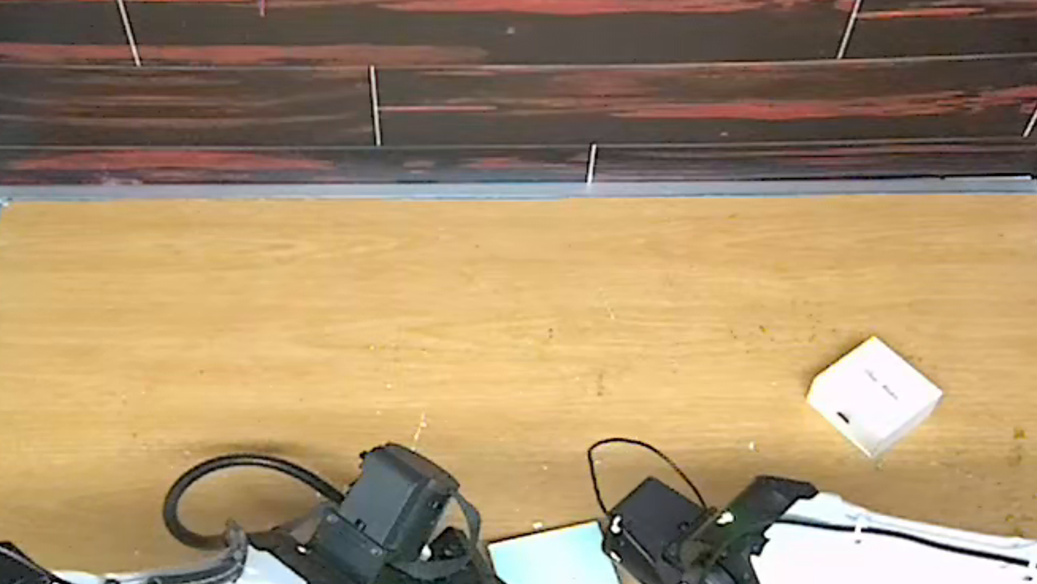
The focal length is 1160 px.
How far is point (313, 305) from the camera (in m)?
1.145
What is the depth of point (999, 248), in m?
1.176
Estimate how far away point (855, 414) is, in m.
1.022
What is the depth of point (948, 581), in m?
0.546
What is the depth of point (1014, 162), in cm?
124.8
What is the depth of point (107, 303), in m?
1.137
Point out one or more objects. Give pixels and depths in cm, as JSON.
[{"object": "small white jewelry box", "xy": [879, 397], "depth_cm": 102.6}]
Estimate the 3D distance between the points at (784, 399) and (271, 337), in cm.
48.3
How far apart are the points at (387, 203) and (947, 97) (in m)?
0.577
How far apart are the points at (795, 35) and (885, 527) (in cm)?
61.0
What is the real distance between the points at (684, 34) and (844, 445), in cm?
40.4
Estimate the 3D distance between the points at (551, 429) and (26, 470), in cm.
46.6
